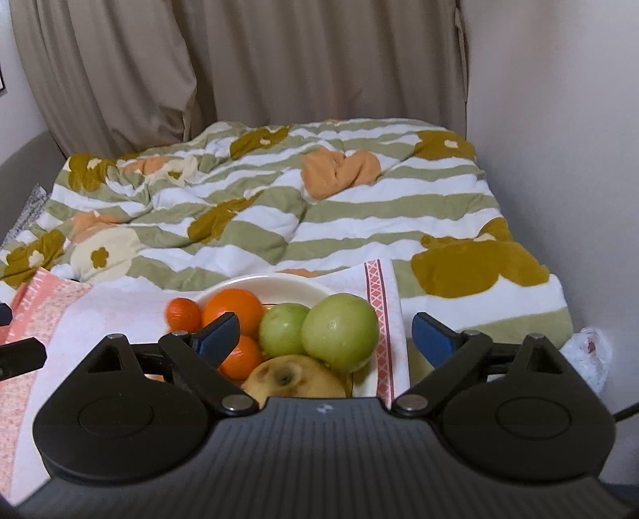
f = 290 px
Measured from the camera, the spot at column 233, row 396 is 6.0 centimeters away.
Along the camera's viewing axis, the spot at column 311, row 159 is 80.3 centimeters out.
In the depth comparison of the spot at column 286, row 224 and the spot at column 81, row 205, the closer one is the spot at column 286, row 224.
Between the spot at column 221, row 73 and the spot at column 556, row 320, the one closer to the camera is the spot at column 556, row 320.
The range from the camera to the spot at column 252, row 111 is 124.2 centimeters.
